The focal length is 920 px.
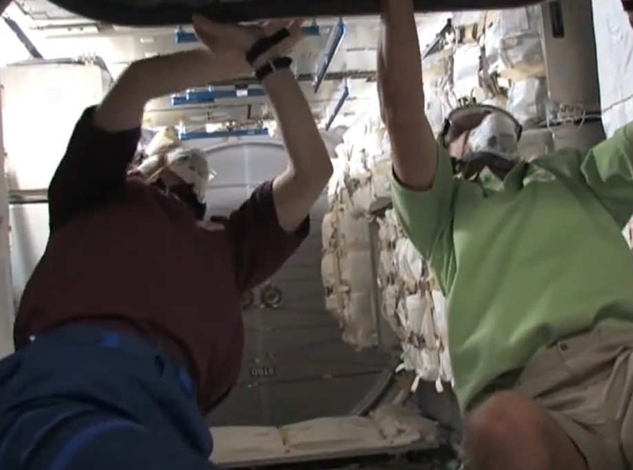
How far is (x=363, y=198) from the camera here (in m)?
4.39

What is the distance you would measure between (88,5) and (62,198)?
358 millimetres

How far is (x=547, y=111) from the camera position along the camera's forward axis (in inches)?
107

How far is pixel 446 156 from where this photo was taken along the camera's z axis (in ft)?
5.63

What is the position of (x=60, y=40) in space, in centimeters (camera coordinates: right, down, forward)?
(-102, -78, 366)

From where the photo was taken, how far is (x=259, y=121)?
200 inches

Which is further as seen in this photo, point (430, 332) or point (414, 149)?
point (430, 332)

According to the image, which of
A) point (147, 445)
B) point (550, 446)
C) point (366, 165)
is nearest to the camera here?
point (147, 445)

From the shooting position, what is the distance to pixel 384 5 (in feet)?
4.36

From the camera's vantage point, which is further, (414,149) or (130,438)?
(414,149)

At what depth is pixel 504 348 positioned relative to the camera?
1.55 meters

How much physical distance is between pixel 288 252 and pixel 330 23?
1.91m

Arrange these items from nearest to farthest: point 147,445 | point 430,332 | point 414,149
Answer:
point 147,445 → point 414,149 → point 430,332

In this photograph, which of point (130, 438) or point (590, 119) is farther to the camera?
point (590, 119)

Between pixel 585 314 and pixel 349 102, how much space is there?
345 centimetres

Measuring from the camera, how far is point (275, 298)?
5.38m

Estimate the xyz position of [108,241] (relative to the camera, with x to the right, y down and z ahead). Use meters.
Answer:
(-0.32, 0.01, 1.42)

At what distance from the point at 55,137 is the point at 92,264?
245 centimetres

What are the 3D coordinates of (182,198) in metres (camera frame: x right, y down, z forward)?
(-0.26, -0.07, 1.78)

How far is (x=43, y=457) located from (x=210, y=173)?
1068 mm

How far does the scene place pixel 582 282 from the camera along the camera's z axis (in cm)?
157

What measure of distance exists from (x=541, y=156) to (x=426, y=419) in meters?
2.92

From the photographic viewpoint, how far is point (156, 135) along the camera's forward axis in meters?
3.39
